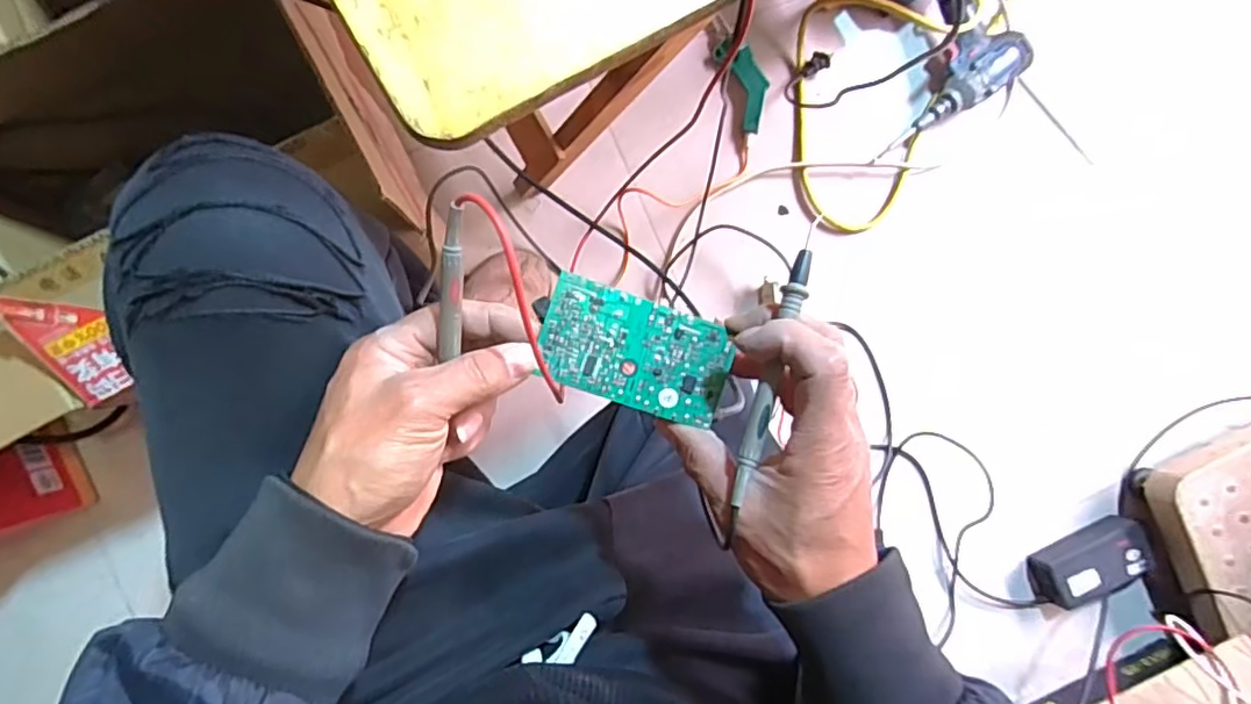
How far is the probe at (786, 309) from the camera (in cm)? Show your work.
Endpoints: (813, 220), (737, 509)
Real size ≈ 14.4 cm
Size in the image = √((813 - 737)² + (509 - 220)²) = 299 px
Focal length ≈ 670 px
Depth = focal length × real size / size in the image = 670 × 14.4 / 299 = 32.3 cm
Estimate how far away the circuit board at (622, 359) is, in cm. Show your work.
Endpoints: (534, 309), (729, 376)
Real size ≈ 10.7 cm
Size in the image = √((729 - 534)² + (376 - 309)²) = 206 px
Depth = focal length × real size / size in the image = 670 × 10.7 / 206 = 34.8 cm
